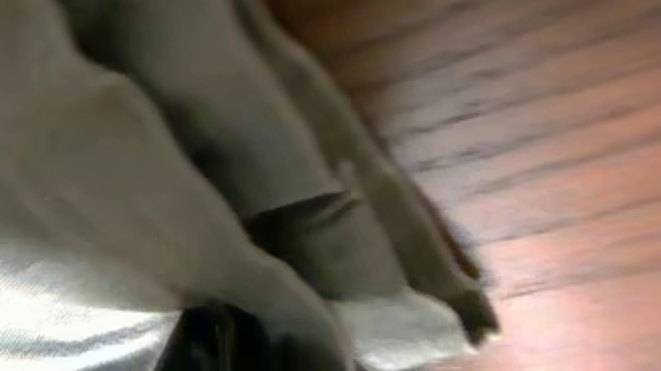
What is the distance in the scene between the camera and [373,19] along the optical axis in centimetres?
6.8

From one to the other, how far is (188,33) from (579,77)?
0.04m

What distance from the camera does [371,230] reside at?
0.09 metres

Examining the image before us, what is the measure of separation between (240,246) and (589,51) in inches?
1.78

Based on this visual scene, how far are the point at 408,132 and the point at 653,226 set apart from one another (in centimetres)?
3.6

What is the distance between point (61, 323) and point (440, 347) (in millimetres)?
55

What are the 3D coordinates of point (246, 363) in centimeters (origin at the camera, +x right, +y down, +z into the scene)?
(-1.0, 2.1, 7.8)

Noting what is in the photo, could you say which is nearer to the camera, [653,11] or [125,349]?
[653,11]

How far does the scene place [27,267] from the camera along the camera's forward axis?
8.4 cm

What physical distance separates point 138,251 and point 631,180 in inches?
2.42

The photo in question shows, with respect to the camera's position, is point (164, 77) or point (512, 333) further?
point (512, 333)

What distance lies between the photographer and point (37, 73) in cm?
6.5

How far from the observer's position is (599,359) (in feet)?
0.36

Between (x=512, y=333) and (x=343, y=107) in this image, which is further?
(x=512, y=333)

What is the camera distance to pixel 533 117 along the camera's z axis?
78 mm

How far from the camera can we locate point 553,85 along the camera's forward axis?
0.08m

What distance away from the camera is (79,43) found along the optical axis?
0.07 m

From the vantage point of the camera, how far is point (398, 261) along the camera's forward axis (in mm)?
89

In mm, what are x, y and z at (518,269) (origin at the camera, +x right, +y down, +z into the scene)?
(25, 11, 95)

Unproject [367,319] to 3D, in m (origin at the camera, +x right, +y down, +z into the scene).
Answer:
(0.005, 0.019, 0.096)

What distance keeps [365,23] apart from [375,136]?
0.01m
